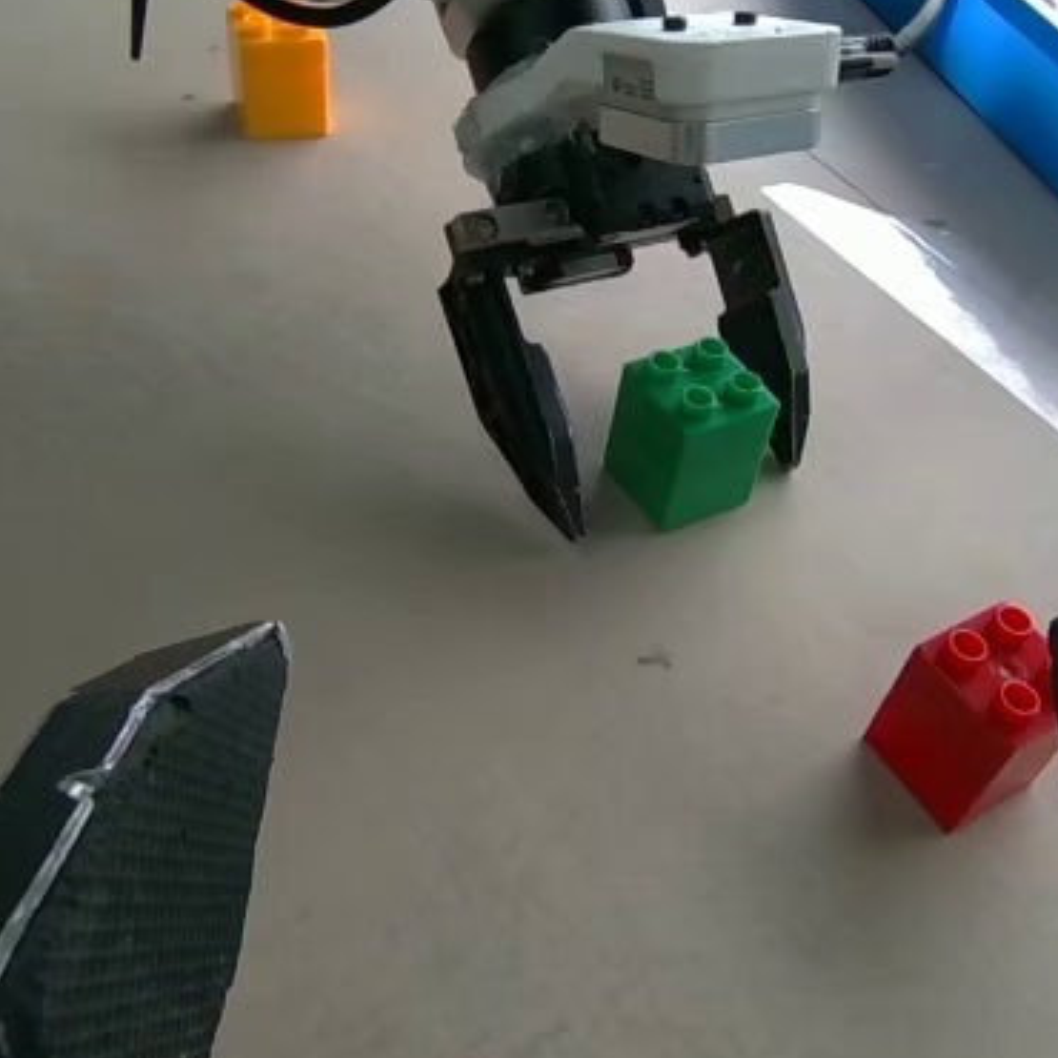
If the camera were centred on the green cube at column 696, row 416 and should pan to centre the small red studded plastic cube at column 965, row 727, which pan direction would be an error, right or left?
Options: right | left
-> left
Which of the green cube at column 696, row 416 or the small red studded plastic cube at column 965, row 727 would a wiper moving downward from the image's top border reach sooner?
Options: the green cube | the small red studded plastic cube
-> the green cube
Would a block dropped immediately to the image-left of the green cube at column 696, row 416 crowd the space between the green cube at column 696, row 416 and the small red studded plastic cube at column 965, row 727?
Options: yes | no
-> no
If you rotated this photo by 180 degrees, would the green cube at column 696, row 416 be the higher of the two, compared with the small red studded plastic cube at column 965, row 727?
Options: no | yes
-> no
